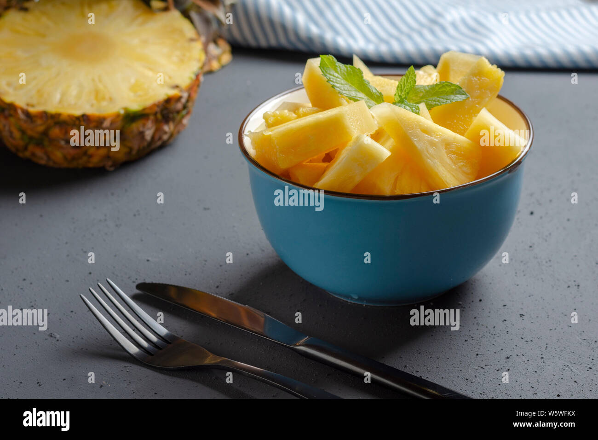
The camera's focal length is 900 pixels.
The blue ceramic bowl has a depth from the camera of forty-one centimetres.
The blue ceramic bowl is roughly twelve centimetres across.
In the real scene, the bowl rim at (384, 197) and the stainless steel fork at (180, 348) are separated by twelve centimetres, point to point.
